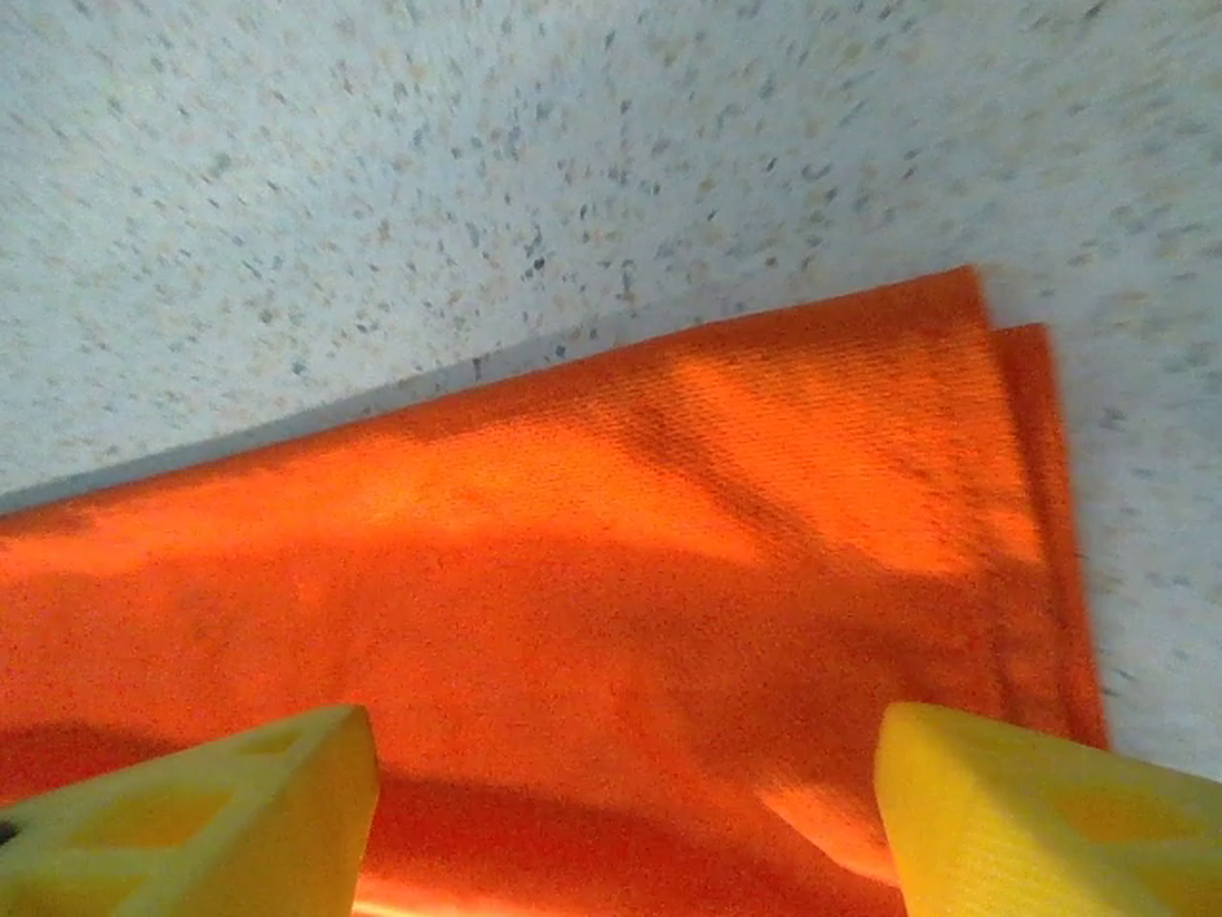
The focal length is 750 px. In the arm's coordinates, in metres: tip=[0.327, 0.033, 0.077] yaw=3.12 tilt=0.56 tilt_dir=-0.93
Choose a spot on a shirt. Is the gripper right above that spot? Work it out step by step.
Shirt: pixel (724, 516)
Spot straight below the gripper: (733, 631)
Error right in the picture ≈ 0.000 m
Error up in the picture ≈ 0.023 m
Picture right, in the arm's axes = (cos(yaw), sin(yaw)) = (cos(3.12), sin(3.12)) = (-1.000, 0.022)
Picture up, in the arm's axes = (-sin(yaw), cos(yaw)) = (-0.022, -1.000)
Move = error right · picture right + error up · picture up = 0.000 · (-1.000, 0.022) + 0.023 · (-0.022, -1.000) = (-0.001, -0.023) m
Target = tip + move = (0.327, 0.033) + (-0.001, -0.023) = (0.326, 0.010) m
Distance to move = √((-0.001)² + (-0.023)²) = 0.023 m
Lined up (within 0.02 m)? 0.023 ≥ 0.02, so no
